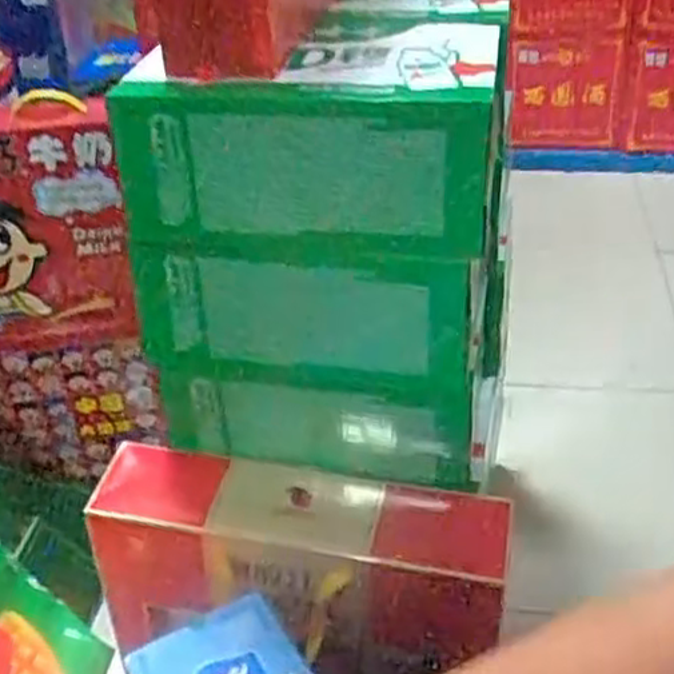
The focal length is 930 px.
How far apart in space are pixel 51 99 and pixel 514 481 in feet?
3.154

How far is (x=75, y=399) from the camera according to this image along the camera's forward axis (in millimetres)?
1249

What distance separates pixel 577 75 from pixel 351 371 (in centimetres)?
152.7

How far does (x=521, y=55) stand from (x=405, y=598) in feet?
5.143

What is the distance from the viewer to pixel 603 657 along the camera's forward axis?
1.229ft

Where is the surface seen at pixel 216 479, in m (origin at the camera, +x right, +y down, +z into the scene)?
(-0.129, 0.152, 1.000)

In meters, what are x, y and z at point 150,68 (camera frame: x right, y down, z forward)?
(-0.167, -0.240, 0.813)

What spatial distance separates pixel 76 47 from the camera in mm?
2167

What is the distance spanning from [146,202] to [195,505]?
32.4cm

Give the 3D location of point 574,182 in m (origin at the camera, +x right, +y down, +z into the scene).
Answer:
(0.572, -0.374, 2.228)

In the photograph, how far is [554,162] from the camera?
7.809 feet

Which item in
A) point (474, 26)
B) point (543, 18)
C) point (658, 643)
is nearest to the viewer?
point (658, 643)

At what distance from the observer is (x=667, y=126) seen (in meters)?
2.275

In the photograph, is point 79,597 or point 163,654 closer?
point 163,654

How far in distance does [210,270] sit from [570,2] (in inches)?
62.28

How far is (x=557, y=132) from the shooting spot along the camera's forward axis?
2.307 m

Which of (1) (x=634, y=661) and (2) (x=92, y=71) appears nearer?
(1) (x=634, y=661)

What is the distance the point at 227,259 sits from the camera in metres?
0.879

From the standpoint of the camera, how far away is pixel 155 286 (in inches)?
35.89

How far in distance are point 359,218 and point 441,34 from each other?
20.2 cm

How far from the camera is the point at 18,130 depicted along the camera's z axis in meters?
1.055

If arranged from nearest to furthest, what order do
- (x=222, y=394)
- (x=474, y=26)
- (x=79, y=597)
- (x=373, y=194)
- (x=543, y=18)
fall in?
(x=373, y=194) < (x=474, y=26) < (x=222, y=394) < (x=79, y=597) < (x=543, y=18)
